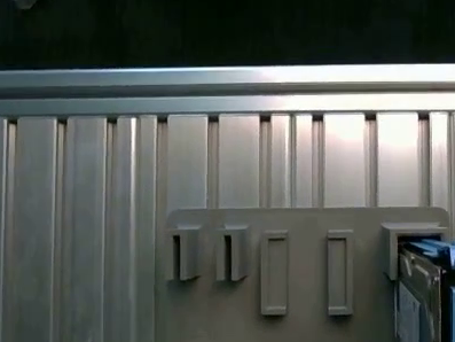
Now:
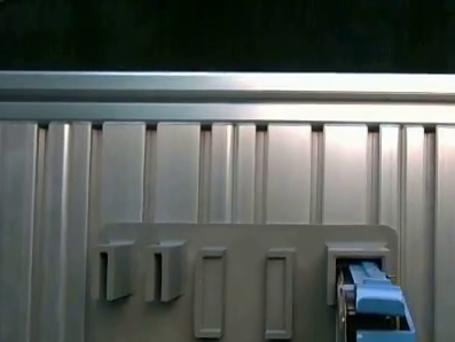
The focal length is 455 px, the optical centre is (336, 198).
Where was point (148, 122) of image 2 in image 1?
[210, 114]
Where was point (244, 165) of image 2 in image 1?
[302, 153]
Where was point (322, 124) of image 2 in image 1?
[375, 113]
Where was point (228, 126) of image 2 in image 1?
[286, 117]
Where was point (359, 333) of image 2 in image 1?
[454, 288]
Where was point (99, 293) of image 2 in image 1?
[173, 274]
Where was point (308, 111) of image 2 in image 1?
[362, 101]
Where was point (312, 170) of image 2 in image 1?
[366, 156]
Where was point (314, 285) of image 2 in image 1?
[372, 264]
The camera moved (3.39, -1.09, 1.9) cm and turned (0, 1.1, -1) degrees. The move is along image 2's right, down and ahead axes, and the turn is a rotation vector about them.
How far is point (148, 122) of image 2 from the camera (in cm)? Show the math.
In image 1: (210, 114)
Lens distortion: small
With the camera's turn undone = (210, 114) rotated by (0, -1.1, 1) degrees = (202, 111)
Shift in x = 202 - 148 = 54 px
Pixels from centre = 202 - 336 = -134 px
Depth = (focal length * move right - pixels from centre * move ahead) / shift = (455 * 3.39 - (-134) * 1.9) / 54 = (1542.45 - (-254.6)) / 54 = 1797.05 / 54 = 33.3 cm
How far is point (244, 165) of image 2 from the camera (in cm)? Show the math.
In image 1: (302, 153)
Lens distortion: small
With the camera's turn undone = (302, 153) rotated by (0, -1.1, 1) degrees = (294, 152)
Shift in x = 294 - 244 = 50 px
Pixels from centre = 294 - 336 = -42 px
Depth = (focal length * move right - pixels from centre * move ahead) / shift = (455 * 3.39 - (-42) * 1.9) / 50 = (1542.45 - (-79.8)) / 50 = 1622.25 / 50 = 32.4 cm
